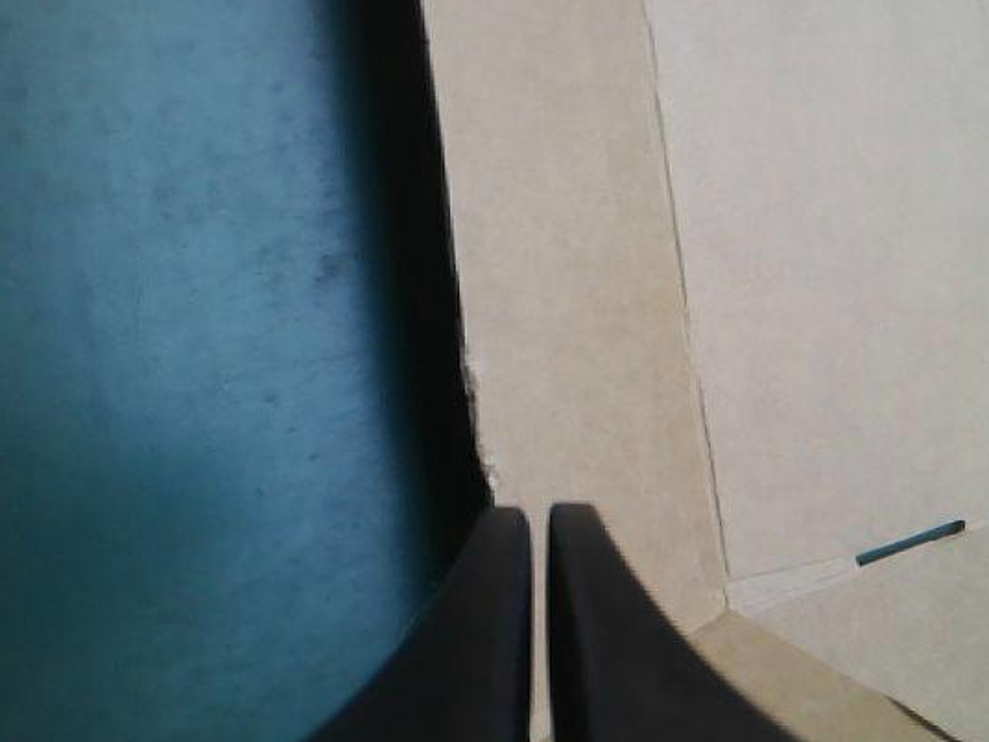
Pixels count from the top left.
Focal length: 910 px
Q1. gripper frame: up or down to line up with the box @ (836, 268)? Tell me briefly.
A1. The gripper should go down.

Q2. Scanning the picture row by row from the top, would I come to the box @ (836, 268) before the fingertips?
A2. Yes.

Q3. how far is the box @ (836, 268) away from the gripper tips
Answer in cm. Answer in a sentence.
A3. The gap between the jaw tips and the box @ (836, 268) is about 23.3 cm.

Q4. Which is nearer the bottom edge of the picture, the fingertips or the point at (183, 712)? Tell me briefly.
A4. The point at (183, 712) is closer to the bottom edge than the fingertips.

